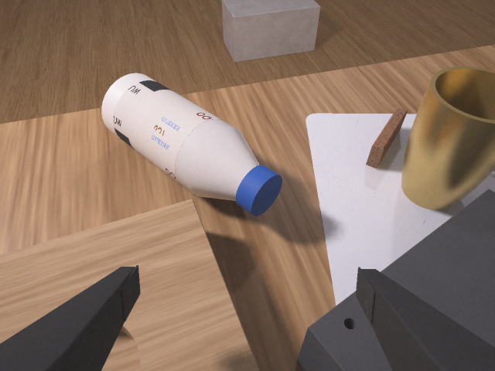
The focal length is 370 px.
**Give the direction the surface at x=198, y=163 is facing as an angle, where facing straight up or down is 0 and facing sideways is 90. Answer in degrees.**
55

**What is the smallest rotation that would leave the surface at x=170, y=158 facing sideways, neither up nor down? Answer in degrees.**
22

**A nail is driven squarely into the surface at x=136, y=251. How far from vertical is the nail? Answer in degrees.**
0

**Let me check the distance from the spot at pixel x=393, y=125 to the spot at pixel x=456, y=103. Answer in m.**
0.050

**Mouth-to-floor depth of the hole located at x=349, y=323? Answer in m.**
0.008

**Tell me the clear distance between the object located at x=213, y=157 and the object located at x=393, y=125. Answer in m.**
0.081

